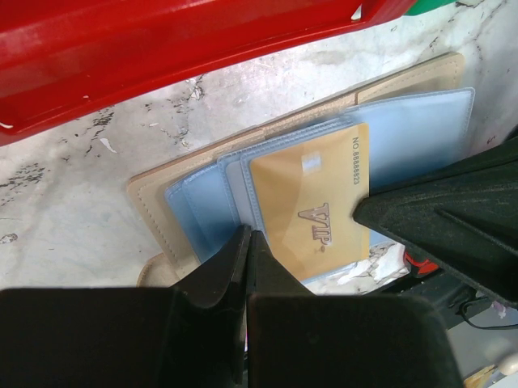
If the tan wallet at (439, 73) tows the gold card at (310, 183) behind it, which way is the pair heading in the image, left or right?
1. right
2. left
Answer: 1
Which half of a mirrored copy of this photo contains the tan wallet at (439, 73), left or right?
1. left
2. right
Answer: 1
